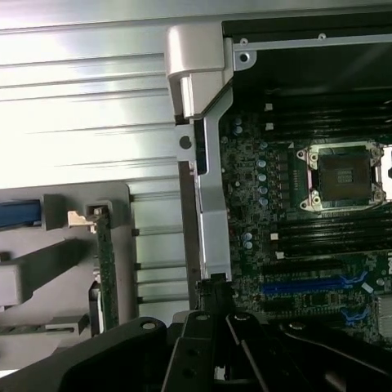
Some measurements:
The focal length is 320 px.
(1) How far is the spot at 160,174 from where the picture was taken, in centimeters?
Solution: approx. 36.8 centimeters
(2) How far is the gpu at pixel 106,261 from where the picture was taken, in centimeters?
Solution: approx. 30.7 centimeters
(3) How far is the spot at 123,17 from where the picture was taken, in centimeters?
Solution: approx. 36.4 centimeters
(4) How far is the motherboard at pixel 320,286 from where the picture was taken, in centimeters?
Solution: approx. 35.2 centimeters
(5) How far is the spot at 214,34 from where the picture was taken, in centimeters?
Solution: approx. 20.0 centimeters
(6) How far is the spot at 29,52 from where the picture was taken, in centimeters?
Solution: approx. 36.6 centimeters
